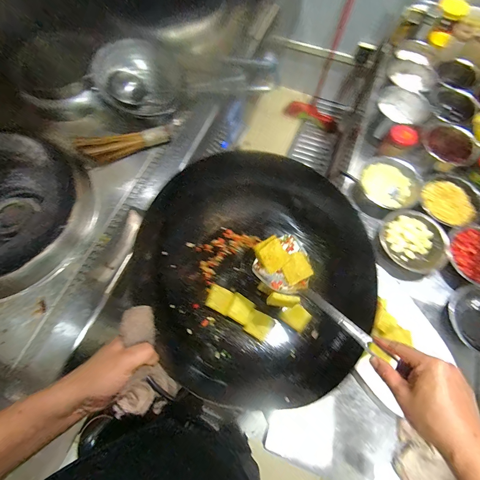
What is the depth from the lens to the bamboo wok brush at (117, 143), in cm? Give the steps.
Edge pixels: (74, 148), (172, 134)
Actual span parallel to the image plane ~ 30.7 cm
Span in pixels = sqrt((172 - 74)**2 + (148 - 134)**2) = 99 px
Focal length ~ 270 px
Depth = focal length * actual span / span in pixels = 270 * 30.7 / 99 = 83.7 cm
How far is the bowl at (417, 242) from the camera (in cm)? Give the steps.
Edge pixels: (377, 240), (449, 240)
Actual span parallel to the image plane ~ 18.7 cm
Span in pixels = 449 - 377 = 72 px
Depth = focal length * actual span / span in pixels = 270 * 18.7 / 72 = 70.1 cm
